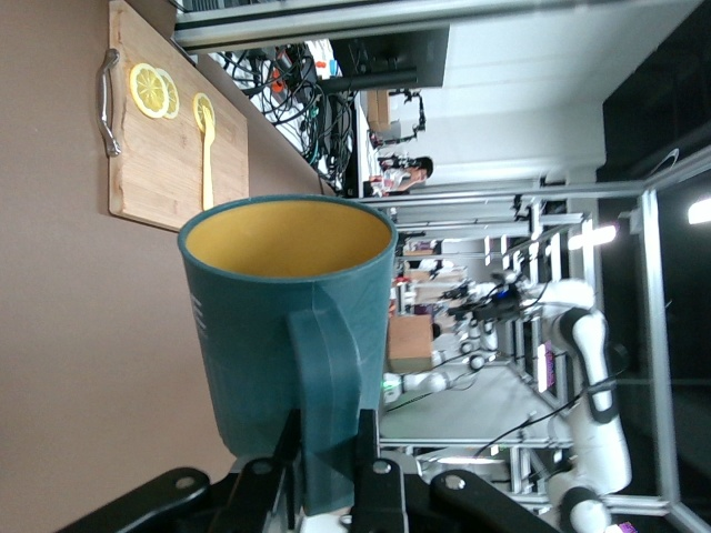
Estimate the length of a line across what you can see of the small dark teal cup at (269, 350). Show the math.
Actual span ≈ 6.5 cm
Endpoints: (201, 344), (382, 362)
Span in pixels = √((382 - 201)² + (362 - 344)²) = 182 px
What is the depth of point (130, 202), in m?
0.47
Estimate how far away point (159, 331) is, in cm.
53.4
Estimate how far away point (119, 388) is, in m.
0.46
